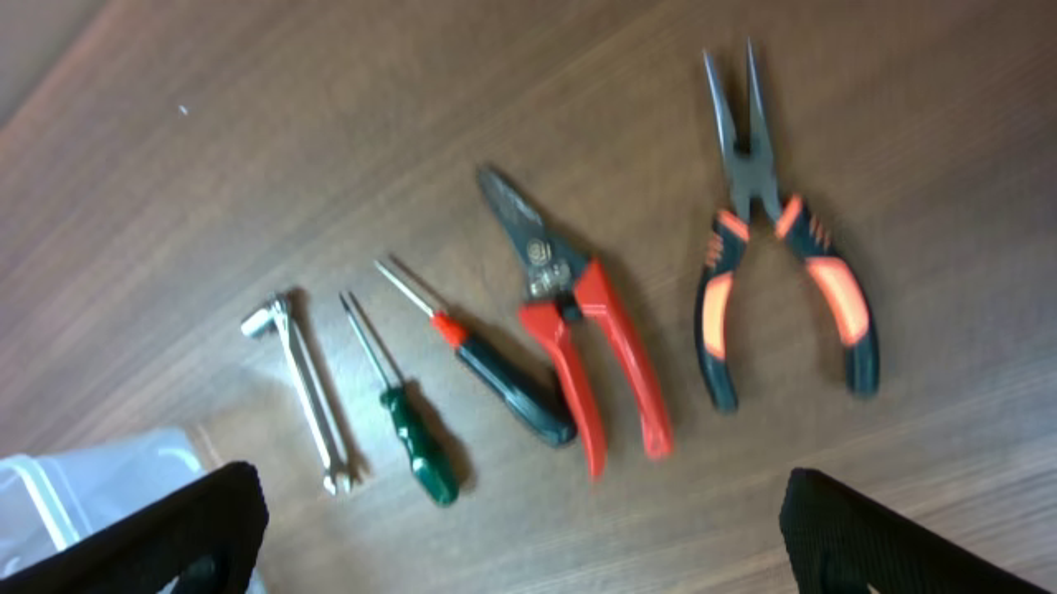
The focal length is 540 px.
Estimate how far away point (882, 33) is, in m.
0.229
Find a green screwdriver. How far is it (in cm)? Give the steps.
Pixel: (431, 467)
Edges: (344, 295), (448, 503)
Apparent size = sqrt((448 - 344)**2 + (503 - 295)**2) = 233 px
True size ~ 13.7 cm
Depth = focal length * true size / apparent size = 540 * 13.7 / 233 = 31.8 cm
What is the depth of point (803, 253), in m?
0.231
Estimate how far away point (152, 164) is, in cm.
37.1
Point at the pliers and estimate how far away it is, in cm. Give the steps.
Pixel: (570, 291)
Edges: (529, 331), (615, 293)
Apparent size = sqrt((615 - 529)**2 + (331 - 293)**2) = 94 px
True size ~ 4.8 cm
Depth = focal length * true size / apparent size = 540 * 4.8 / 94 = 27.6 cm
